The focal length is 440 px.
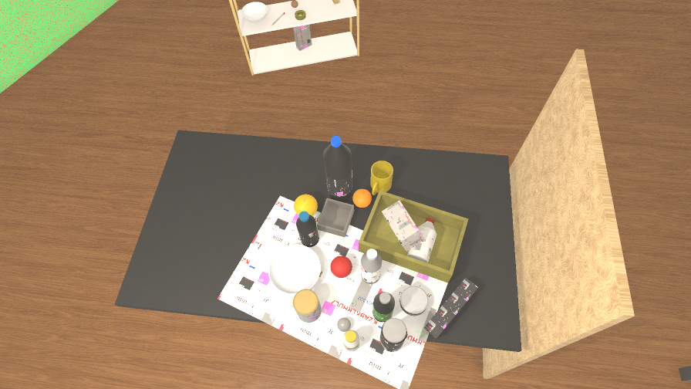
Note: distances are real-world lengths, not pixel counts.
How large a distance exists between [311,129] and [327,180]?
1051 mm

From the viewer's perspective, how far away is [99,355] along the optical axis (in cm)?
190.8

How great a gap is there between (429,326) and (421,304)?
0.222ft

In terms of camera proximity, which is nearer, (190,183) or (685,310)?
(190,183)

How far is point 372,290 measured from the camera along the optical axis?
138.6 cm

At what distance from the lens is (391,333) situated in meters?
1.181

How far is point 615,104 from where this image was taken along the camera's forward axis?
2.460m

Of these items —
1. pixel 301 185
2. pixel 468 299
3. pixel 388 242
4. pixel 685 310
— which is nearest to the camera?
pixel 468 299

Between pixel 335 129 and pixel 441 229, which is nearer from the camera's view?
pixel 441 229

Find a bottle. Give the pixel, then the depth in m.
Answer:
[307, 229], 1.347 m

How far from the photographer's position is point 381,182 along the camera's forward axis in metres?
1.487

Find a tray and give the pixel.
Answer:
(335,218)

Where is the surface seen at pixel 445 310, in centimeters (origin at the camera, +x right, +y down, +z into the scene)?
(29.6, 34.4, 130.8)

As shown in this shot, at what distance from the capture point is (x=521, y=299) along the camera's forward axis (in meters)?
1.431

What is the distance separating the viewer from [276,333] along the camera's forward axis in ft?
6.327

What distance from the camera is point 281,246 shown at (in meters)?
1.466

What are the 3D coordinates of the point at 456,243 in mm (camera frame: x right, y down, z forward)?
(358, 159, 1429)

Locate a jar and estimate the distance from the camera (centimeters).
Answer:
(392, 334), 118.0 centimeters

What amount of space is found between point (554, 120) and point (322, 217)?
773mm

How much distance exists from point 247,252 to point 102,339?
0.990 meters
